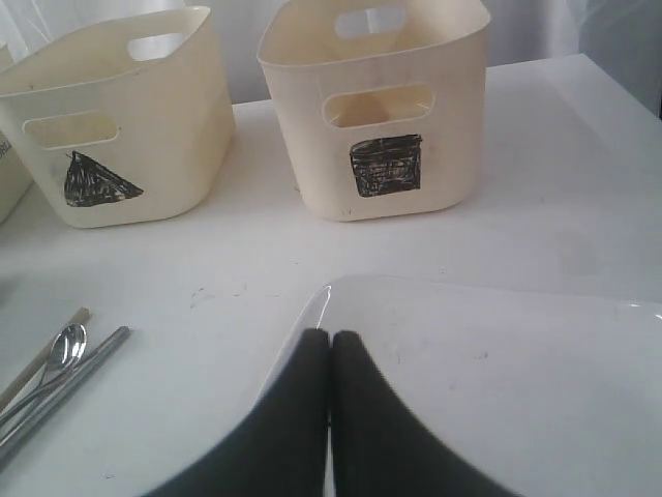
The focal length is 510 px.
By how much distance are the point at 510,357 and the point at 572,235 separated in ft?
0.438

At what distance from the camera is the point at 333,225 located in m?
0.473

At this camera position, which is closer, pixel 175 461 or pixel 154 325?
pixel 175 461

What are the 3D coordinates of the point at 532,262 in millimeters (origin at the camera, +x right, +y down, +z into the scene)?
(152, 25, 385)

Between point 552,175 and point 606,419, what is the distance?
252 millimetres

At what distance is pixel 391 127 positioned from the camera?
1.279 feet

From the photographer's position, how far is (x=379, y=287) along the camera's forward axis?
0.393 m

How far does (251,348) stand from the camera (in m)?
0.367

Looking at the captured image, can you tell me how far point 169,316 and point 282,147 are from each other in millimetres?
285

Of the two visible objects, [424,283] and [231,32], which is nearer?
[424,283]

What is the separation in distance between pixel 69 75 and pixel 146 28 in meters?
0.102

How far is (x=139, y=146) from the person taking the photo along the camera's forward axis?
0.461 meters

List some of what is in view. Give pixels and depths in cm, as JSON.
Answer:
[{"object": "white plate", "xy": [517, 373], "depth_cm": 31.1}]

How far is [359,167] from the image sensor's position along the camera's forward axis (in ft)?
1.375

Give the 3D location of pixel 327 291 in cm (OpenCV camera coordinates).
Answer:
(-0.2, 4.9, 39.9)

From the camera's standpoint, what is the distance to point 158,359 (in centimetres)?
37.5

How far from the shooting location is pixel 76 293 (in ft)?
1.506

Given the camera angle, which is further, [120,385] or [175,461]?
[120,385]
